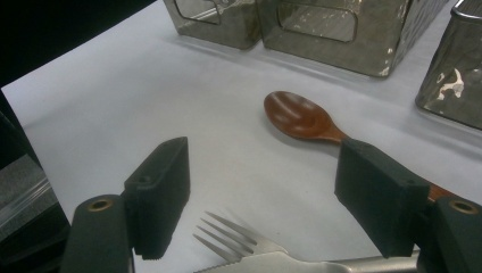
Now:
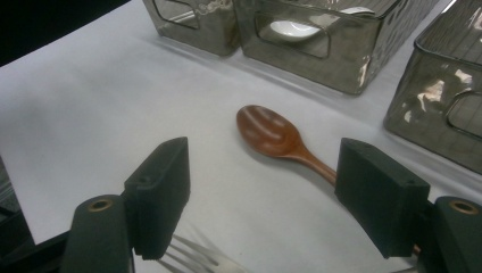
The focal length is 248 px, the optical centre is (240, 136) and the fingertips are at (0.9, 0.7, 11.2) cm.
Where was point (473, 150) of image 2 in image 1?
out of view
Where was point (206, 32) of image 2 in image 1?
[227, 27]
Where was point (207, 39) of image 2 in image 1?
[228, 34]
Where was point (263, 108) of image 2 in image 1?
[290, 94]
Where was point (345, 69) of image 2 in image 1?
[371, 53]
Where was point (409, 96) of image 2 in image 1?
[444, 70]
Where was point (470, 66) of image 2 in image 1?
out of view
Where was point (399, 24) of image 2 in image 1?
[427, 3]
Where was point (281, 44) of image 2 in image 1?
[304, 32]
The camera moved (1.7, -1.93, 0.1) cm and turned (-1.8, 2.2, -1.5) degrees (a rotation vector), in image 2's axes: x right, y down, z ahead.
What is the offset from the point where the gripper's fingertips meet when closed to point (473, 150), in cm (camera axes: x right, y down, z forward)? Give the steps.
In image 1: out of view, so can't triangulate
Estimated depth ~ 15.9 cm
Right of the camera ~ 15.1 cm
Down from the camera ~ 0.9 cm
From the fingertips = (right, down, depth) - fingertips = (15.1, 0.9, 15.9) - (0.9, 0.7, 11.2) = (14.2, 0.2, 4.7) cm
Would the fingertips close on that exact spot? no
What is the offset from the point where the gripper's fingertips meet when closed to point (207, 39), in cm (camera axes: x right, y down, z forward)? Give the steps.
In image 1: (228, 34)
Lens distortion: small
Without the rotation = (228, 34) rotated by (1.8, -2.2, 1.5) degrees = (221, 24)
Shift in y = 24 - 39 = -15 px
Pixels from centre = 24 - 136 = -112 px
Depth = (focal length * move down - pixels from centre * move ahead) / shift = (248 * (-1.93) - (-112) * 0.1) / (-15) = (-478.64 - (-11.2)) / (-15) = -467.44 / (-15) = 31.2 cm
Right of the camera = (x - centre x) * depth / focal length = (207 - 240) * 31.2 / 248 = -4.2 cm
Down from the camera = (y - centre y) * depth / focal length = (39 - 136) * 31.2 / 248 = -12.2 cm
From the fingertips = (right, down, depth) - fingertips = (-4.2, -12.2, 31.2) - (0.9, 0.7, 11.2) = (-5.1, -12.9, 20.0) cm
Would the fingertips close on that exact spot? no
